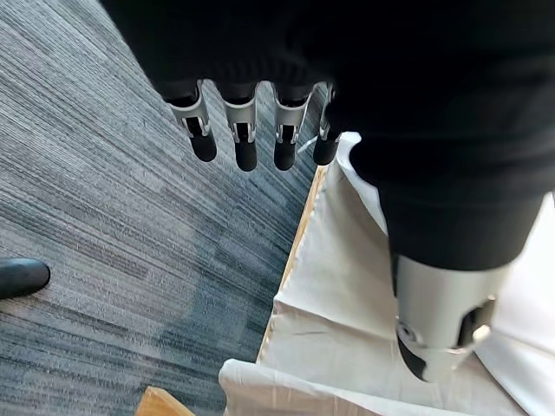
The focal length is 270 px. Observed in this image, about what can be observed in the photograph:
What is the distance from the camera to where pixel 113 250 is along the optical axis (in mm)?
521

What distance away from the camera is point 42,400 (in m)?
0.44

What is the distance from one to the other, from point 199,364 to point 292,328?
32.5 centimetres

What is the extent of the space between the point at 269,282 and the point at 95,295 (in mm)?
391

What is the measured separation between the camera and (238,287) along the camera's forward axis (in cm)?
68.0

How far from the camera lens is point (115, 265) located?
1.708 feet

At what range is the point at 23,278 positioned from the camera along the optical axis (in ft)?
1.38

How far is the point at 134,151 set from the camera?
56.1 cm

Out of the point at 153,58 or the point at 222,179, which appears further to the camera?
the point at 222,179

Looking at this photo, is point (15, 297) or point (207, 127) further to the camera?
point (15, 297)

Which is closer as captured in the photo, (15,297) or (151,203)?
(15,297)

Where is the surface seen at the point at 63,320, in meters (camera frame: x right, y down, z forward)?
(-0.379, 0.167, 0.468)

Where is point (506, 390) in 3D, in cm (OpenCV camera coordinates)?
(19.5, 14.6, 23.6)

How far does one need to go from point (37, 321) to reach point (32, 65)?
443mm

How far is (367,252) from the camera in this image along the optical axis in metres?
0.39

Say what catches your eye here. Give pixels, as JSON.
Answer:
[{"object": "hanging sheet", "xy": [338, 294]}, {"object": "wooden bed leg", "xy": [164, 402]}]

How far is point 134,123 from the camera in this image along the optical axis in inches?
22.28

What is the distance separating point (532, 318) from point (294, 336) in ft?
0.88
